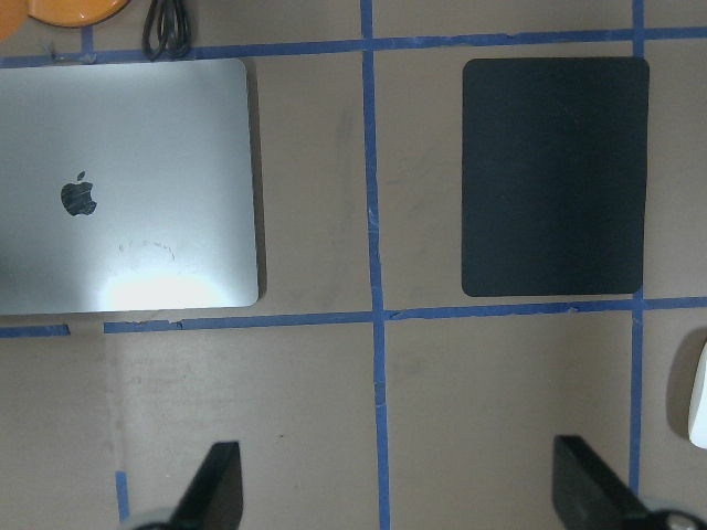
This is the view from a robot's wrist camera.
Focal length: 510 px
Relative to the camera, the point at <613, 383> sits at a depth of forty-eight centimetres.
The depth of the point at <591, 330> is forty-seven centimetres.
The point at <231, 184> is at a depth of forty-five centimetres.
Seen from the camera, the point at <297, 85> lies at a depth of forty-five centimetres.
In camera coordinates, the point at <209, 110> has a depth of forty-five centimetres.
